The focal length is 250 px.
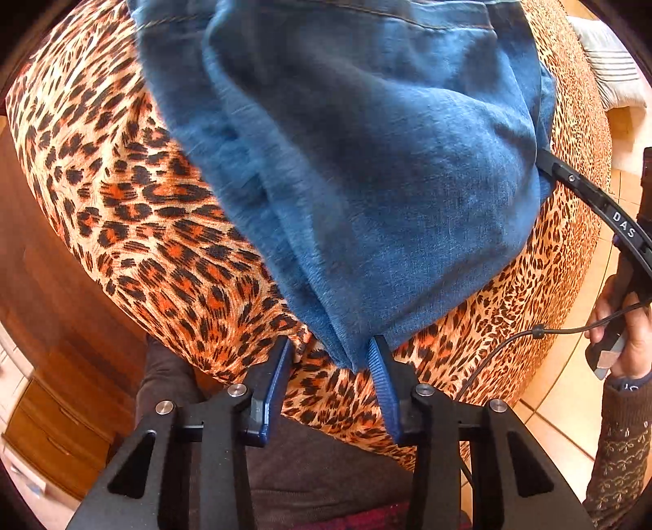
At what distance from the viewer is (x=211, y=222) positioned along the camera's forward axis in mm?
96

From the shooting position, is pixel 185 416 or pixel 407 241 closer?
pixel 185 416

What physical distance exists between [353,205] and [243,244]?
0.049 m

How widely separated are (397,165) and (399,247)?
38mm

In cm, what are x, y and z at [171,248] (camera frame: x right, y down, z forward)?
(-6.7, -1.3, 9.2)

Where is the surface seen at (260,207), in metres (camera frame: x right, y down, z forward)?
(-0.027, -0.028, 0.094)

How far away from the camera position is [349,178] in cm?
9.8

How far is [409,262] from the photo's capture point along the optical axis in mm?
116

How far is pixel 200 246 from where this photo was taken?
0.315 feet

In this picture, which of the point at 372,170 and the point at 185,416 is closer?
the point at 185,416

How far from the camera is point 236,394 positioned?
0.072 meters

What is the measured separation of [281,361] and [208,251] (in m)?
0.055

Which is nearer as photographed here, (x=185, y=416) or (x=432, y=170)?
(x=185, y=416)

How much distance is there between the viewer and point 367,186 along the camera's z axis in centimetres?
10.1

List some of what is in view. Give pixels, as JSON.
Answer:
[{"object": "wooden cabinet", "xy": [52, 391]}]

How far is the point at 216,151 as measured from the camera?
8.3 cm

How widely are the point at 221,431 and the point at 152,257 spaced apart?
0.077m

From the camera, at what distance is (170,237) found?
0.299 ft
